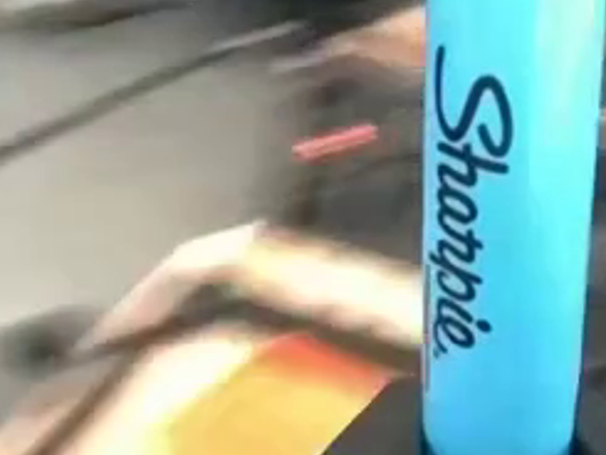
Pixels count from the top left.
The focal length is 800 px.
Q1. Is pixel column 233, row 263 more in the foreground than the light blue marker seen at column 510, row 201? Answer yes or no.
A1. no

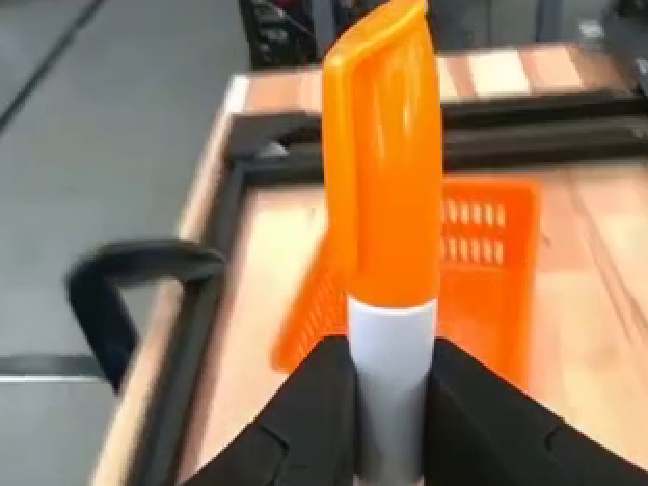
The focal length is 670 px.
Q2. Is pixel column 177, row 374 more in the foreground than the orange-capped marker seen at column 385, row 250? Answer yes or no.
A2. no

